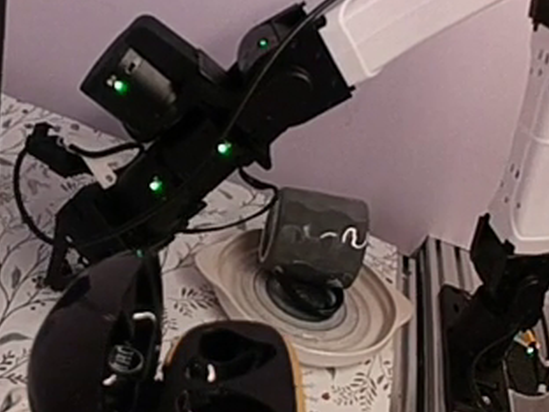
Query: Please report the distance between the lens and the spot at 310,154. Reply in plain English.
Result: That's 0.775 m.
Query: the depth at the spot at 458,201? Reply in plain English.
Result: Approximately 0.767 m.
Query: Give me the depth of the spot at 292,150. Reply in plain English.
Result: The camera is 0.781 m from the spot at 292,150.
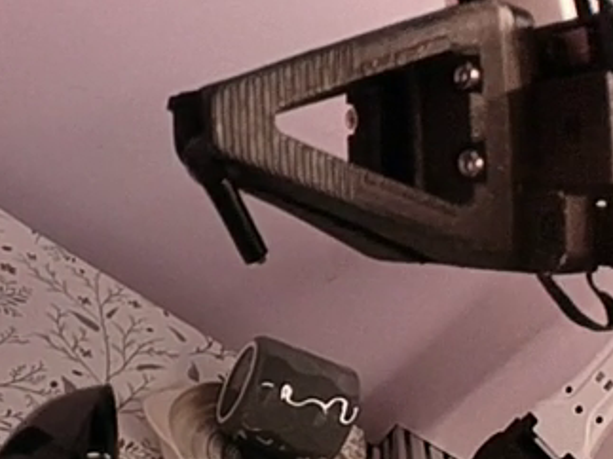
Query: Please report the distance between the lens and the spot at 31,264. Reply in plain English.
Result: That's 0.584 m.
Query: the depth at the spot at 515,230? Reply in plain English.
Result: Approximately 0.157 m.
Query: Give me the depth of the spot at 460,129. Reply in plain English.
Result: The camera is 0.158 m from the spot at 460,129.
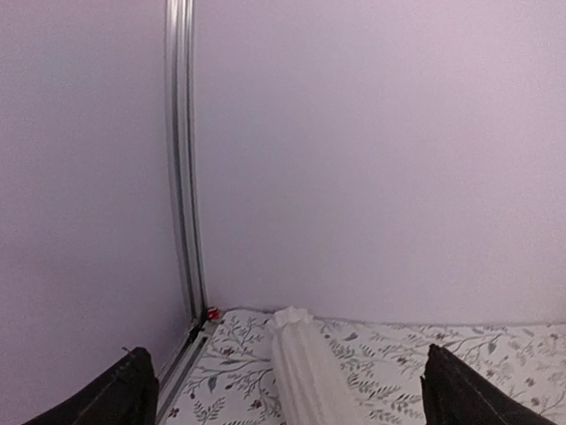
Query: Please report the distance between the lens and the spot at 94,111. Reply in plain English.
Result: That's 0.292 m.
Query: the depth at the spot at 527,15? Reply in plain English.
Result: Approximately 0.317 m.
Query: Give me the depth of the spot at 210,359. Reply in plain English.
Result: The camera is 0.443 m from the spot at 210,359.
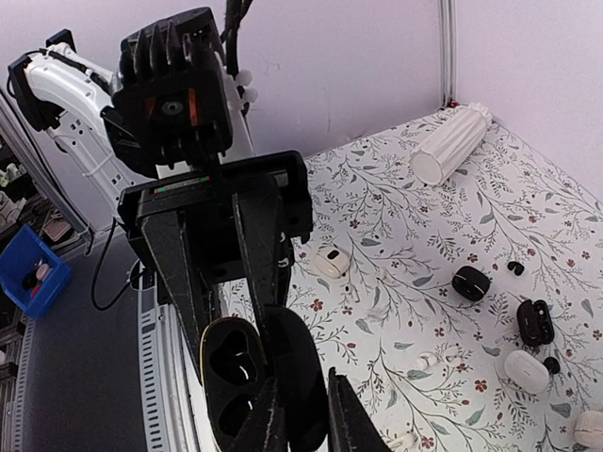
Query: Please report the distance between the lens and the spot at 196,75. Reply in plain English.
Result: That's 0.088 m.
Query: the depth at the spot at 244,229? Reply in plain English.
Result: Approximately 0.137 m.
Query: Give me the depth of the spot at 382,167. Reply in plain English.
Result: The camera is 0.635 m from the spot at 382,167.
